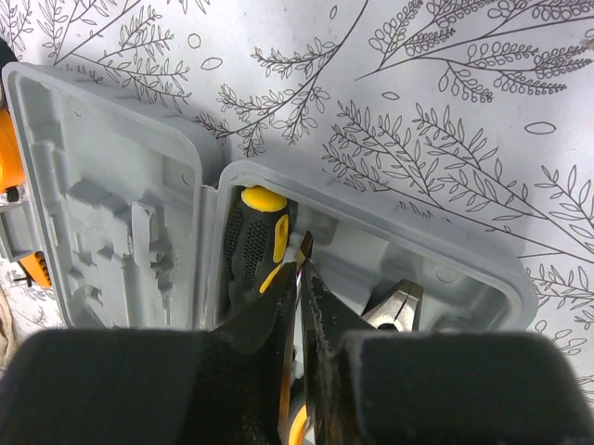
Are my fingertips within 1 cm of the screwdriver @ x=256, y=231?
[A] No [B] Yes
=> [A]
